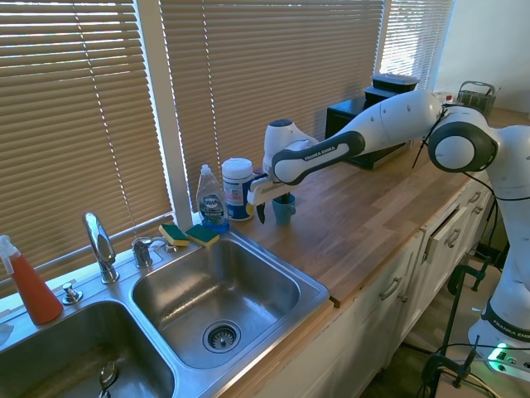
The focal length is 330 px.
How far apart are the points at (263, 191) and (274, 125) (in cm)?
21.0
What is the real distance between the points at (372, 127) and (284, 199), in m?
0.439
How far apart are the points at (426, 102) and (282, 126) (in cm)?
36.8
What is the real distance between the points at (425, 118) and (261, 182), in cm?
48.0
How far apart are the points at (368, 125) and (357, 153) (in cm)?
6.9
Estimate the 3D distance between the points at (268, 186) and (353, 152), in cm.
32.3
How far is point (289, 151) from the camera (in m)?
0.867
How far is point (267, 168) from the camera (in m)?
1.006
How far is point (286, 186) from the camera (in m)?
1.085
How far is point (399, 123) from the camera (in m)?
0.730
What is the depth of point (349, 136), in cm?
77.1
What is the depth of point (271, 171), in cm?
100.0
